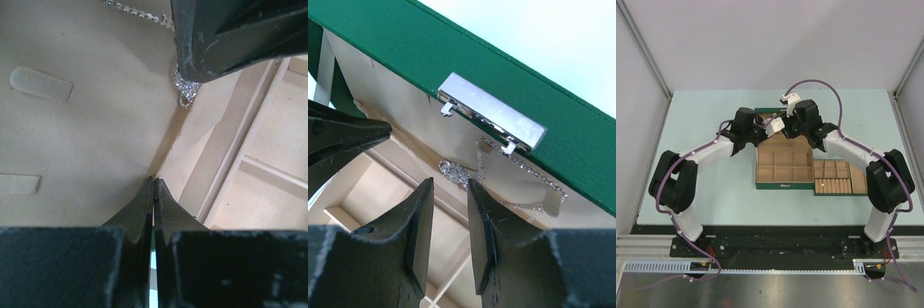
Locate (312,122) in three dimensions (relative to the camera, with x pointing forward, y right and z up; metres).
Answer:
(0.119, -0.073, 0.016)

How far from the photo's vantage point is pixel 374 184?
0.964 feet

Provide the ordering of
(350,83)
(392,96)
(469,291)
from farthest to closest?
(469,291)
(350,83)
(392,96)

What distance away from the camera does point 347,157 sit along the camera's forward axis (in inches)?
6.20

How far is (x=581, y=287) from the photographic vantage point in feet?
0.099

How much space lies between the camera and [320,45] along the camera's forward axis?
0.152 metres

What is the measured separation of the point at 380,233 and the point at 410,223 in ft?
0.043

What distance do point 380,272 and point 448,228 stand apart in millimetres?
240

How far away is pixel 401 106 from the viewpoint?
0.536 ft

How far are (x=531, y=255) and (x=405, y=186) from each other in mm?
262

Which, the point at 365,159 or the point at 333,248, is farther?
the point at 365,159

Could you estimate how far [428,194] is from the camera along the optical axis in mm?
119

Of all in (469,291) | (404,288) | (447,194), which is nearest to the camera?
(404,288)

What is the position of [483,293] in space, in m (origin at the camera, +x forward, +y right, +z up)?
(0.074, 0.007, -0.041)

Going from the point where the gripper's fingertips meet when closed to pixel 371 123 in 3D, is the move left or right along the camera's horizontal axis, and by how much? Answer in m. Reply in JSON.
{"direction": "left", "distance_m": 0.059}

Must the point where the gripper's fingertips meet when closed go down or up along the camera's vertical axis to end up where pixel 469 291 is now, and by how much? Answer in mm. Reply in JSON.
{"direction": "down", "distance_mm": 137}

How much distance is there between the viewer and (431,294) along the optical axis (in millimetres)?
262

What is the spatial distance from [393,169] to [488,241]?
194mm

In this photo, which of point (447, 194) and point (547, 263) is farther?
point (447, 194)

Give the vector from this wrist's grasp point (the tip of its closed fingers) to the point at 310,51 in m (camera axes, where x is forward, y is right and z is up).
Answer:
(0.002, -0.087, 0.077)

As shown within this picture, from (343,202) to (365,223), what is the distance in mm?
37

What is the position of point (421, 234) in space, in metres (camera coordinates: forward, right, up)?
(0.089, -0.015, -0.028)

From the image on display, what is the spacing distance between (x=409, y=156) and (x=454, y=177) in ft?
0.213

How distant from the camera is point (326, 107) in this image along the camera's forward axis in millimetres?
172

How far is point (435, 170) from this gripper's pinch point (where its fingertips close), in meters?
0.063

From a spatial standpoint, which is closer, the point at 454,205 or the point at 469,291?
the point at 454,205

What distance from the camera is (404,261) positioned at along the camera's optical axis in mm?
62
